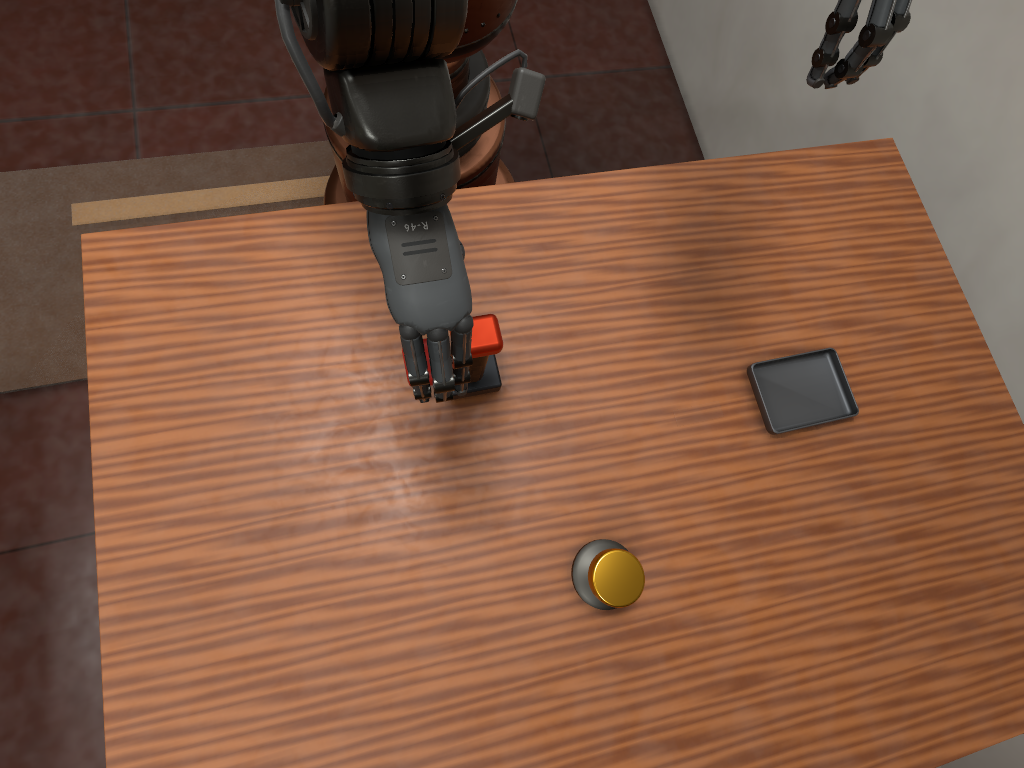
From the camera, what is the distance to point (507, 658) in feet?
2.15

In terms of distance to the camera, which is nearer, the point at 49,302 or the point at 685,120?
the point at 49,302

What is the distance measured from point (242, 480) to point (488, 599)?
34.7cm

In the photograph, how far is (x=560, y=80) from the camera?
1.85 m

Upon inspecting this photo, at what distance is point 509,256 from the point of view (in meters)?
0.80

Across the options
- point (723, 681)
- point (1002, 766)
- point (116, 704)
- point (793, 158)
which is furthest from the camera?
point (1002, 766)

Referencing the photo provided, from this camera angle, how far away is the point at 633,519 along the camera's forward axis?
72.2 centimetres

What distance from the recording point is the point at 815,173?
0.92 m

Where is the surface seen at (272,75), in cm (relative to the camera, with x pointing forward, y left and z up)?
(170.2, 77.5, 99.8)

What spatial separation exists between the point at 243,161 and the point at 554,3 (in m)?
1.26

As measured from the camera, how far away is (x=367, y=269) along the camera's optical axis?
76.4 centimetres

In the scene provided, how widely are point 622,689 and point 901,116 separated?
129.5cm

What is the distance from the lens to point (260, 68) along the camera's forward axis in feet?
5.59

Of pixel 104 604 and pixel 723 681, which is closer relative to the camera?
pixel 104 604

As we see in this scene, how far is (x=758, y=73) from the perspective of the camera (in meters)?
1.53

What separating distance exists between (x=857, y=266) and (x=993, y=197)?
39.6 centimetres

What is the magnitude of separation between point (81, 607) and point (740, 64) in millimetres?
2306

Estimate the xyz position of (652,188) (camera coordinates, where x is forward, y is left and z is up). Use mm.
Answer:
(867, -232, 322)

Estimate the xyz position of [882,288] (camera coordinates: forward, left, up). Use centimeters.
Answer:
(87.7, -61.8, 15.9)

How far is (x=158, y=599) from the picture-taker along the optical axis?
0.62 meters

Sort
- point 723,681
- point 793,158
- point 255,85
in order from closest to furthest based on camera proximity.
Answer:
point 723,681
point 793,158
point 255,85

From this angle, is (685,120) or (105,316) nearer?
(105,316)

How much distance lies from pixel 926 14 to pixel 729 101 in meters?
0.64
